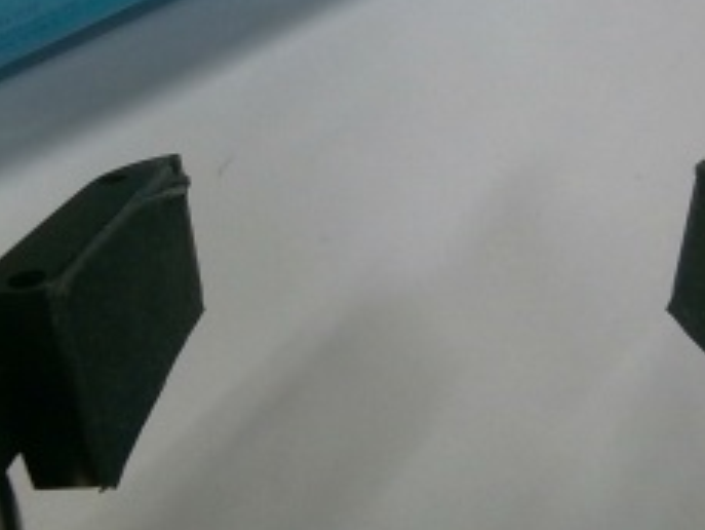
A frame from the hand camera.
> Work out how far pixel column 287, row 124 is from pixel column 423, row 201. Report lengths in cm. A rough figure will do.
approx. 4 centimetres
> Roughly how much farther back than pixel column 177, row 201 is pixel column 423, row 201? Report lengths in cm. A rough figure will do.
approx. 5 centimetres
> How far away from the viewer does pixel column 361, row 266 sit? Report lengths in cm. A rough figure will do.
approx. 14 centimetres
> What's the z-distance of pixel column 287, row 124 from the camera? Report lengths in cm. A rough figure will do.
approx. 15 centimetres
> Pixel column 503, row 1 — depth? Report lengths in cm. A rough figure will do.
approx. 17 centimetres
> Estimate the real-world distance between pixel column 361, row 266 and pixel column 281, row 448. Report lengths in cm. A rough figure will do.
approx. 4 centimetres
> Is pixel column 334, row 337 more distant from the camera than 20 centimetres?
nope
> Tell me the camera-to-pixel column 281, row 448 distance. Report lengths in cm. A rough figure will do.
approx. 13 centimetres
